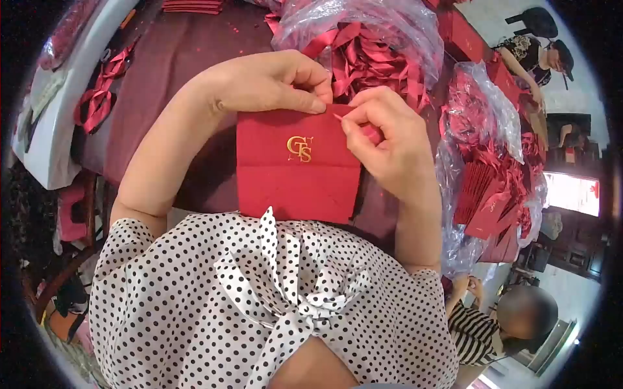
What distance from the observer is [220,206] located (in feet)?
0.839

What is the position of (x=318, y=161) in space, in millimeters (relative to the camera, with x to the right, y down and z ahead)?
(8, -36, 218)

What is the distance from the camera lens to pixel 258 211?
221 millimetres

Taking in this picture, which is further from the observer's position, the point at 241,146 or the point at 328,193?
the point at 328,193

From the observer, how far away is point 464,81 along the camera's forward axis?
0.989ft

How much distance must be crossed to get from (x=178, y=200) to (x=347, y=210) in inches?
9.59

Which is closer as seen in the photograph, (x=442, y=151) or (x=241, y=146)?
(x=241, y=146)

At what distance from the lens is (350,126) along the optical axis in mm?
177

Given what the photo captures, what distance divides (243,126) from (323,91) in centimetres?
8.9

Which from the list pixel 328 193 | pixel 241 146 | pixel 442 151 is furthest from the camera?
pixel 442 151

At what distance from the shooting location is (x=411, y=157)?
14.8cm

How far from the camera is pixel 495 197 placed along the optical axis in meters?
0.308

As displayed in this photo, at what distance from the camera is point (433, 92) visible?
34.3 cm

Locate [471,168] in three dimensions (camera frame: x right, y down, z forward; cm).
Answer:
(37.3, -6.0, 34.8)

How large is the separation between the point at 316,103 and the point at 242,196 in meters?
0.127

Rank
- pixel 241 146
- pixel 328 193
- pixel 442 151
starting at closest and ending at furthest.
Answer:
pixel 241 146 < pixel 328 193 < pixel 442 151

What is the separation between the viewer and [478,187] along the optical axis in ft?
1.071

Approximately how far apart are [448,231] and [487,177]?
0.154m

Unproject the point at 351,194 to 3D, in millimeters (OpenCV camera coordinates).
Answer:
(48, 2, 238)

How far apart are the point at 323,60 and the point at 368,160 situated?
163mm

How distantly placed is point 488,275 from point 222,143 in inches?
144.78

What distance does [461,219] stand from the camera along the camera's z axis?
38.0cm
